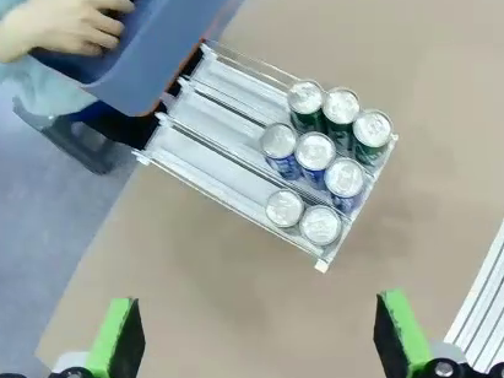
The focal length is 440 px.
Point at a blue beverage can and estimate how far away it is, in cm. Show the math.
Location: (346, 176)
Opposite edges: (326, 186), (364, 186)
Apparent size = 364 - 326 = 38 px
Real size ≈ 4.9 cm
Distance = focal length · real size / apparent size = 440 · 4.9 / 38 = 56.7 cm
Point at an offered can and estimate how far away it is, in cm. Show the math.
Location: (277, 141)
Opposite edges: (263, 154), (294, 150)
Apparent size = √((294 - 263)² + (154 - 150)²) = 31 px
Real size ≈ 4.1 cm
Distance = focal length · real size / apparent size = 440 · 4.1 / 31 = 58.2 cm
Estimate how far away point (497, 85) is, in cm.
69.7
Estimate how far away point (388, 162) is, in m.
0.700
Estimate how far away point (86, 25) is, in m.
0.520
